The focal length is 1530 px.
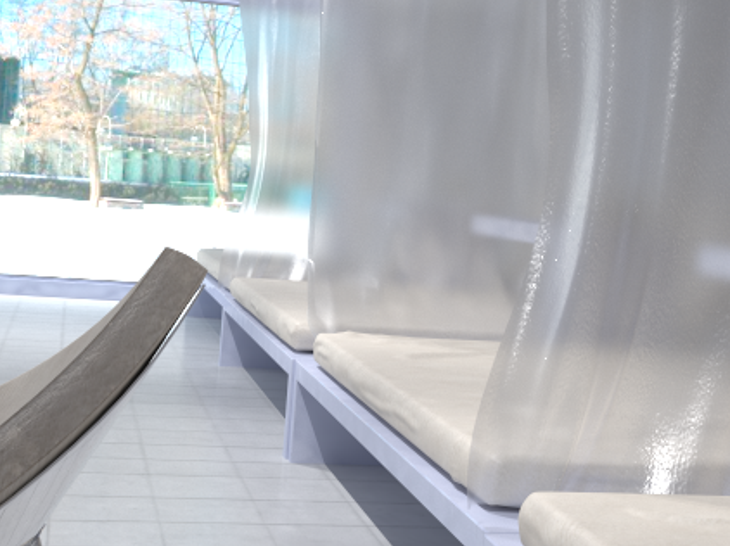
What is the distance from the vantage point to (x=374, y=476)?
4.44 m

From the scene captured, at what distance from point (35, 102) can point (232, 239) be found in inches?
185

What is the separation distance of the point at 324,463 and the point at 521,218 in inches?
37.7

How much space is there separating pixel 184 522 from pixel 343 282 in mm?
1113

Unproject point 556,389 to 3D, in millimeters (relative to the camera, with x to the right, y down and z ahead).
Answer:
(303, 185, 2415)

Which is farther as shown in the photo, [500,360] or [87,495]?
[87,495]

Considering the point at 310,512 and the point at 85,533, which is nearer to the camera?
the point at 85,533

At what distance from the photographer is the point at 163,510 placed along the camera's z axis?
12.5 ft

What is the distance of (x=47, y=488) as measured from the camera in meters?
1.34

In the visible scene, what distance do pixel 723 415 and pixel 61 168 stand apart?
9106 mm

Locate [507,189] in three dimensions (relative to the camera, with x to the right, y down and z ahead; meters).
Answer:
(0.44, -0.26, 4.70)

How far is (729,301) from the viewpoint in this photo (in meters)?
2.47

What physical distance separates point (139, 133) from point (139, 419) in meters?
6.24

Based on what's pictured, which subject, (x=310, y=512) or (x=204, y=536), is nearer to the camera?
(x=204, y=536)

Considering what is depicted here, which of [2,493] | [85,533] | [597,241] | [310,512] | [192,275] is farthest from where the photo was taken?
[310,512]

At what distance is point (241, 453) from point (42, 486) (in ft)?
11.0

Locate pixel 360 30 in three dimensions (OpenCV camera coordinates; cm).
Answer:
(-1, -72, 455)

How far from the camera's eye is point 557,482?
7.90ft

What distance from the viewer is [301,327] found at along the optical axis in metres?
4.73

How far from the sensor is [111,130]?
1114cm

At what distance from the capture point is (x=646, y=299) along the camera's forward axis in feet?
8.12

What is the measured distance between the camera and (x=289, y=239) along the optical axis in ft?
22.4

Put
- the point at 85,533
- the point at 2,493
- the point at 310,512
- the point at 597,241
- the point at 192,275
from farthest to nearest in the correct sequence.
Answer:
1. the point at 310,512
2. the point at 85,533
3. the point at 597,241
4. the point at 192,275
5. the point at 2,493
